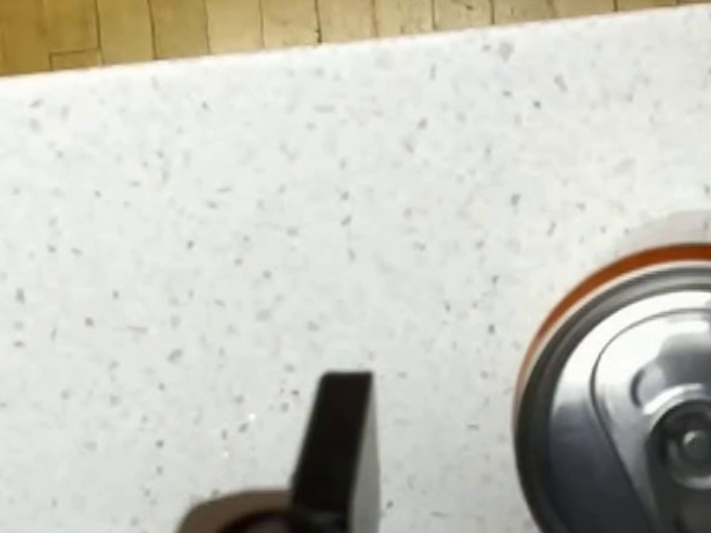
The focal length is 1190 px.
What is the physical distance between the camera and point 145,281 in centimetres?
29.6

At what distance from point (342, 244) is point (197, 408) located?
0.055 meters

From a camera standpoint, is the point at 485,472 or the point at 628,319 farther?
the point at 485,472

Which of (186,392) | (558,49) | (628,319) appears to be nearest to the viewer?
(628,319)

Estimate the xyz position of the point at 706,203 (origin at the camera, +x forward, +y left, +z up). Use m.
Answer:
(0.261, -0.079, 0.014)

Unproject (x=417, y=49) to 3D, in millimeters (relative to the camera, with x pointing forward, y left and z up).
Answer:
(273, -14, 49)

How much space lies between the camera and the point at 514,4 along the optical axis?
111.6cm

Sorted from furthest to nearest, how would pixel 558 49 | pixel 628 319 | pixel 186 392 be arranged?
1. pixel 186 392
2. pixel 558 49
3. pixel 628 319

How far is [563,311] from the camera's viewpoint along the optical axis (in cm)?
17.2

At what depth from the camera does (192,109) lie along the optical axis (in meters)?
0.288

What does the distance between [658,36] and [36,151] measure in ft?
0.496

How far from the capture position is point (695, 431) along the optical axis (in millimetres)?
167

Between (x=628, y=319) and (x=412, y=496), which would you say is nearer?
(x=628, y=319)

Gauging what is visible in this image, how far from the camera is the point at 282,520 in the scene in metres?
0.119

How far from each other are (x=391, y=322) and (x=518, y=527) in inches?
2.25

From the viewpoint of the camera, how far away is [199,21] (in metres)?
1.203

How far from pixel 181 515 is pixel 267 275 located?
0.065 meters

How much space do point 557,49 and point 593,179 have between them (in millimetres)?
30

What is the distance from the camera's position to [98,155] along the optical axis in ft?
0.972

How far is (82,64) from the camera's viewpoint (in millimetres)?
1237

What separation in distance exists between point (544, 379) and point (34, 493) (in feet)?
0.592

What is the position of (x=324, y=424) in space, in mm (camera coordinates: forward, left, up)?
(140, 3, -19)
